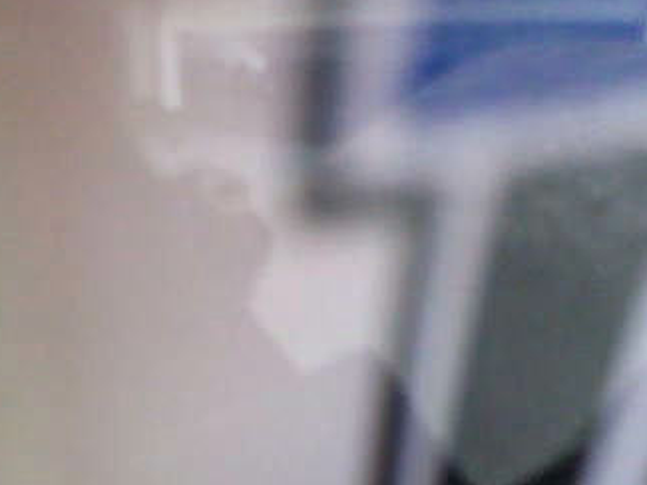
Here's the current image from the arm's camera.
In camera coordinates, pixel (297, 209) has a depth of 2.6 inches.
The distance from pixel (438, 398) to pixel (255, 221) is 0.7 inches.
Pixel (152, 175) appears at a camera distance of 2.6 inches.
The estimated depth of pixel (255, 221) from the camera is 2.5 inches.
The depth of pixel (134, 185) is 2.6 inches.
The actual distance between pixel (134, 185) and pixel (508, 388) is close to 1.2 inches.
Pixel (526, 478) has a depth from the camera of 2.4 inches.
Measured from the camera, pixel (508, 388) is 2.6 inches away.
